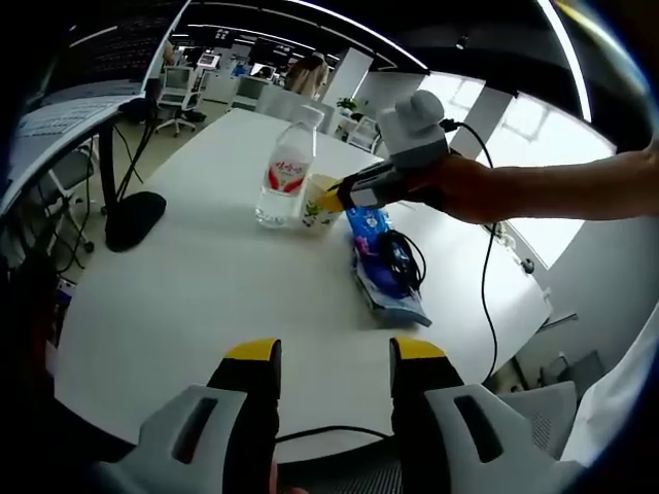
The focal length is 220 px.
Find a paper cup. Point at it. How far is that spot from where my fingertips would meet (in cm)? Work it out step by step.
Where the fingertips would meet: pixel (331, 329), depth ≈ 12.4 cm
Paper cup: pixel (316, 218), depth ≈ 31.6 cm
Forward = object depth - fingertip depth = 31.6 - 12.4 = 19.2 cm
Right of the fingertips ≈ -2.6 cm
Down from the fingertips ≈ -8.9 cm
Straight-line distance = √(forward² + right² + down²) = √(19.2² + (-2.6)² + (-8.9)²) = 21.3 cm
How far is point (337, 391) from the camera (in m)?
0.17
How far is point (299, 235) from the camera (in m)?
0.32
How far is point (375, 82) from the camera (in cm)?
501.9
